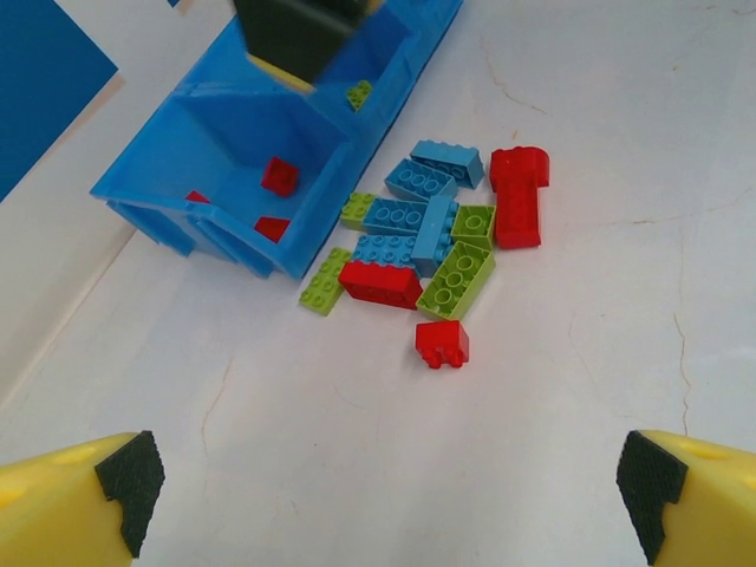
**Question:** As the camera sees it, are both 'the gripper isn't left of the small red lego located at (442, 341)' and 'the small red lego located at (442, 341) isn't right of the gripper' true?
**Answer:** no

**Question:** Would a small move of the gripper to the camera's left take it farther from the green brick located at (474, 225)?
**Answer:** yes

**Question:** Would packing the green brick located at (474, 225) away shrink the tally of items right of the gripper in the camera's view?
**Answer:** yes

